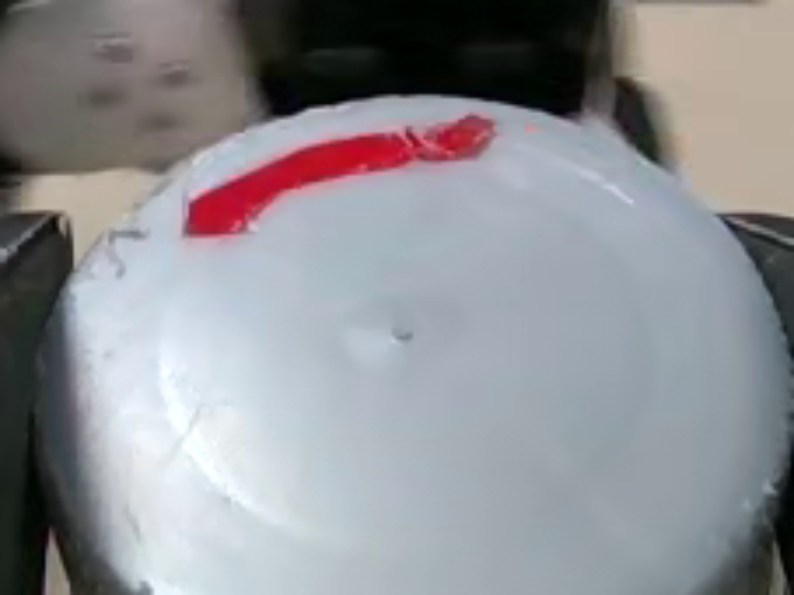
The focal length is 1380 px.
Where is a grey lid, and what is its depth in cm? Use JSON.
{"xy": [421, 379], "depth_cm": 8.3}
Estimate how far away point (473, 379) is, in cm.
8.3
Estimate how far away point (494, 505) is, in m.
0.077
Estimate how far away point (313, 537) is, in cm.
7.7
